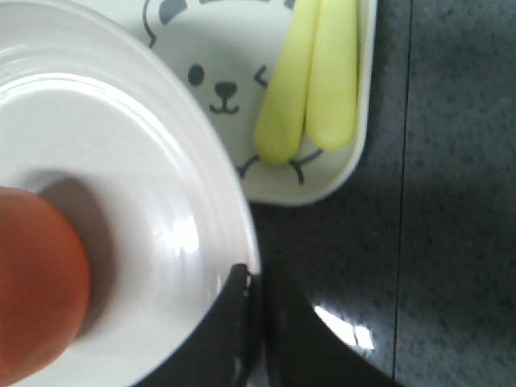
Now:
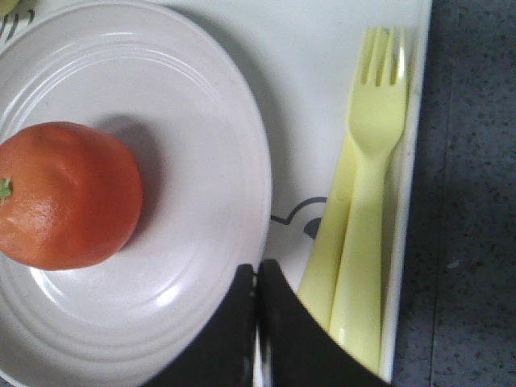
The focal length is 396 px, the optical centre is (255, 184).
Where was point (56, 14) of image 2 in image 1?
out of view
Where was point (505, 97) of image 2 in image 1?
out of view
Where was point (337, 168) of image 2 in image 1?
out of view
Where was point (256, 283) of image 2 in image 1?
on the gripper
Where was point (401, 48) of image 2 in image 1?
out of view
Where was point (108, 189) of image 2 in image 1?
out of view
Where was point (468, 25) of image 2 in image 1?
out of view
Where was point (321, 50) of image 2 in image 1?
out of view
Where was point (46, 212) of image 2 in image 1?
out of view
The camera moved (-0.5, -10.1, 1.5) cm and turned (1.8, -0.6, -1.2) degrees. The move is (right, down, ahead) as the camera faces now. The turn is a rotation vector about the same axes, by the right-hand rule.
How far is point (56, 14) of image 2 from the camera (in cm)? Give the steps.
Same point in image 1: out of view, so can't triangulate
Depth ≈ 24.1 cm
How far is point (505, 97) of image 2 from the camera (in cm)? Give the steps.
Same point in image 1: out of view, so can't triangulate
Depth ≈ 17.2 cm
